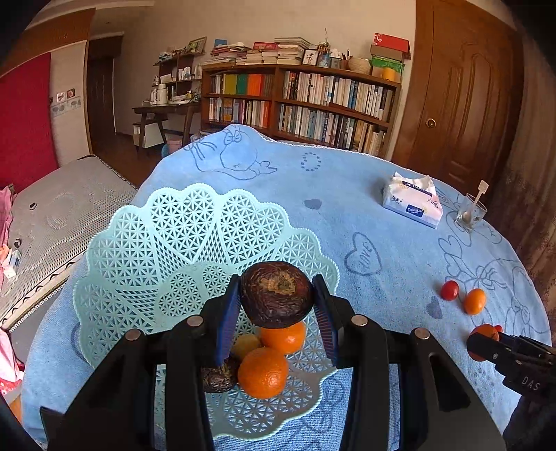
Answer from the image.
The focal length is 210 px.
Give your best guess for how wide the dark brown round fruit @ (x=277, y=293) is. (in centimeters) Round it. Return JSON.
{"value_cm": 4}

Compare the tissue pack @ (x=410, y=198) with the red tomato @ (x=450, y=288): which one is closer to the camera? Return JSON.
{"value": "red tomato"}

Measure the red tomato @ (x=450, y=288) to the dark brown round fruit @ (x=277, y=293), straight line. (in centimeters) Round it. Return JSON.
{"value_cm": 26}

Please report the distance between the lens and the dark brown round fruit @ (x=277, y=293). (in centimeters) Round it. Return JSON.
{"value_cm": 10}

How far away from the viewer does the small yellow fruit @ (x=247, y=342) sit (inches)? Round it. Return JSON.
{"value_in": 6}

